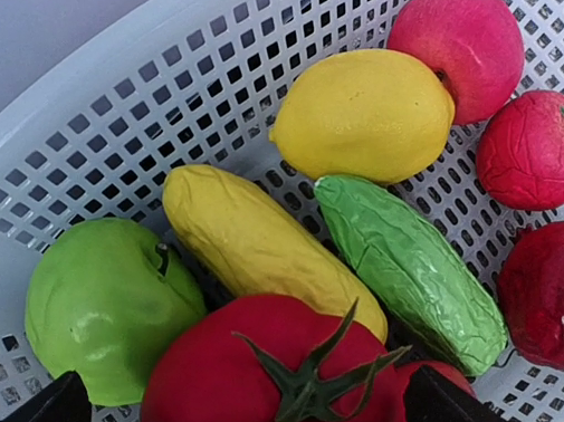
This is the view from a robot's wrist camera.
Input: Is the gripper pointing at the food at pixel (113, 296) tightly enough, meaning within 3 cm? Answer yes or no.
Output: no
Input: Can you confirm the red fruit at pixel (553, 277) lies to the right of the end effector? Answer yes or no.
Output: yes
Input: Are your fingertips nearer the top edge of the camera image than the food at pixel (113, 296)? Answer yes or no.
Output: no
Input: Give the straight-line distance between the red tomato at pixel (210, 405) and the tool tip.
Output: approx. 1.1 cm
